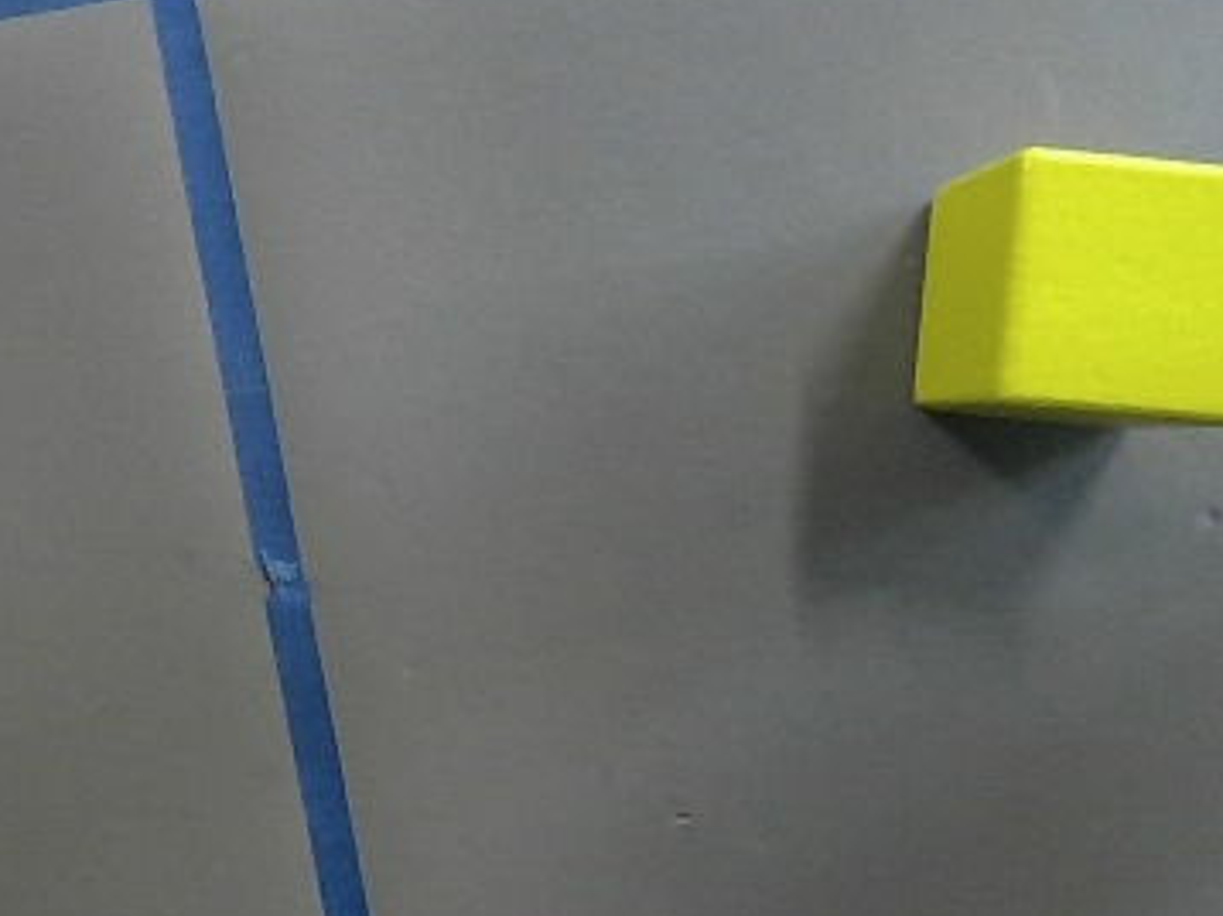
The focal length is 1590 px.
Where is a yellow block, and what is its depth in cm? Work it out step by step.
Location: (1091, 278)
Endpoints: (1081, 420), (1106, 154)
Size in the image = sqrt((1106 - 1081)**2 + (420 - 154)**2) = 267 px
True size ~ 5.1 cm
Distance from the camera = focal length * true size / size in the image = 1590 * 5.1 / 267 = 30.4 cm
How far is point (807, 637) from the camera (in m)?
0.352
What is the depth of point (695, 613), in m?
0.351
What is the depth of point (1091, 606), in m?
0.354
